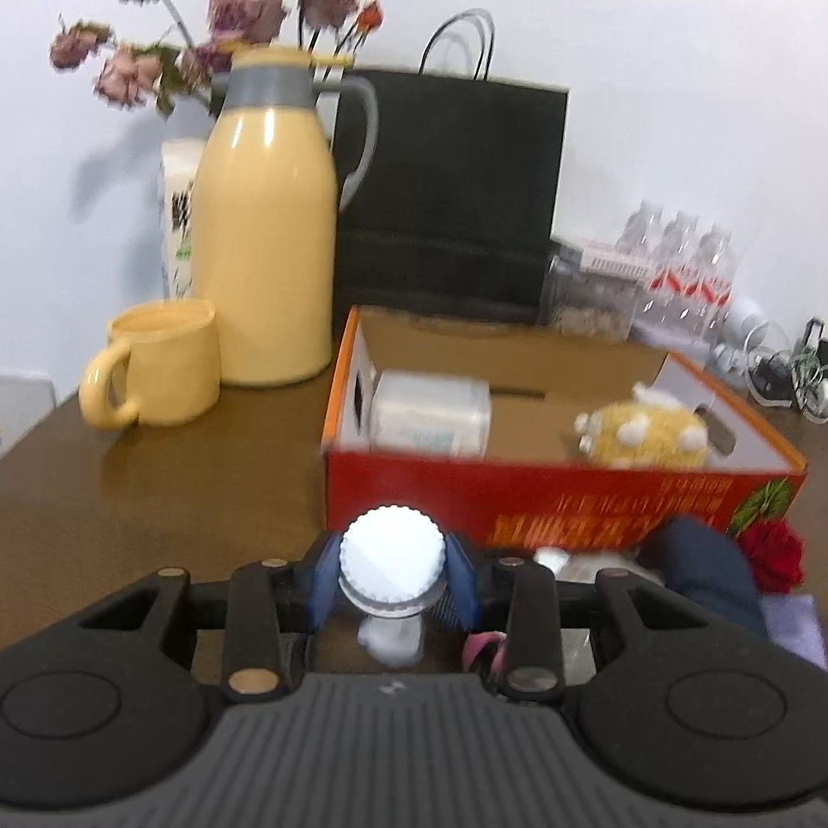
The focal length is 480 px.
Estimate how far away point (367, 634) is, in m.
0.198
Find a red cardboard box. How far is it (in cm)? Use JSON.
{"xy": [530, 493], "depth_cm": 22.8}
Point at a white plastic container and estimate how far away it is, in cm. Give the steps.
Location: (420, 412)
Edges: (371, 408), (490, 420)
Apparent span = √((490 - 371)² + (420 - 408)²) = 120 px
True span ≈ 8.3 cm
Depth = focal length · true span / apparent span = 480 · 8.3 / 120 = 33.2 cm
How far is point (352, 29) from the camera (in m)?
0.313
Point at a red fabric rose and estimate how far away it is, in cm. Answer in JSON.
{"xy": [770, 547], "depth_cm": 22.8}
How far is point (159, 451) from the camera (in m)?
0.320
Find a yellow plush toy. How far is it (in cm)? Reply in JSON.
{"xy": [650, 429], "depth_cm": 31.0}
